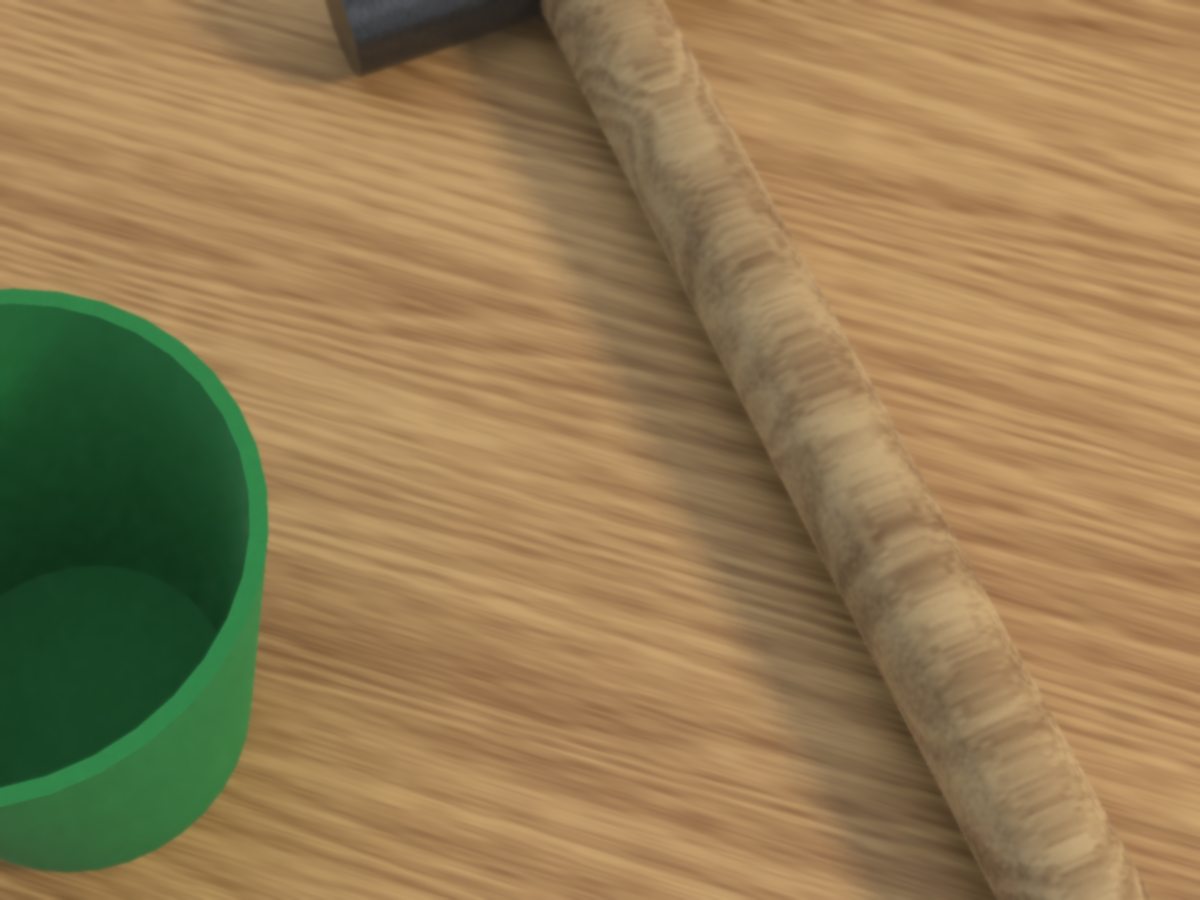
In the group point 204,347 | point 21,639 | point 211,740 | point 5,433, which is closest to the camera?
point 211,740

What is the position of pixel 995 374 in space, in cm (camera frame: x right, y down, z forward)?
(8.3, -1.6, 44.7)

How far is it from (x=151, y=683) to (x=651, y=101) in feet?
0.516

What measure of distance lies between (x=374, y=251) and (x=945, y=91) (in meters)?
0.134

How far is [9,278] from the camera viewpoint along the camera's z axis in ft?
1.489

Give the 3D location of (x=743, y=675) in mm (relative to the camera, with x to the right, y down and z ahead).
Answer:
(28, 44, 416)

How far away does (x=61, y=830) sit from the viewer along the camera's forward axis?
0.348 metres

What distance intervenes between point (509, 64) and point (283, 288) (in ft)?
0.248

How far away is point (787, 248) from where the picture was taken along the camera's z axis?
0.433m

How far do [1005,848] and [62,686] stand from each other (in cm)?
18.0

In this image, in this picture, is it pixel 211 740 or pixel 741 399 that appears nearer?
pixel 211 740

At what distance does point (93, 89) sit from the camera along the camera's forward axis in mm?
476

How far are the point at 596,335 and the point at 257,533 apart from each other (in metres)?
0.130

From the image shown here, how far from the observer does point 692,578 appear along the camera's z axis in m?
0.425

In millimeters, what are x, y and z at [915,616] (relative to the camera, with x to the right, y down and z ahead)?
(59, 31, 396)

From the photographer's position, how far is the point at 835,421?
0.413 meters

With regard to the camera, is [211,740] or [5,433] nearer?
[211,740]

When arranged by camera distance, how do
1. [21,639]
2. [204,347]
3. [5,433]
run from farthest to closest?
1. [204,347]
2. [21,639]
3. [5,433]

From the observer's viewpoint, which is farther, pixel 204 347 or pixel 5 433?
pixel 204 347

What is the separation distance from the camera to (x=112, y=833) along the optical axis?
36.6cm

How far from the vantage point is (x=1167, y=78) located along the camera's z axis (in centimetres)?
48.2

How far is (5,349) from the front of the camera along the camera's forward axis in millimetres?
365

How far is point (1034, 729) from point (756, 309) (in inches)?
3.93
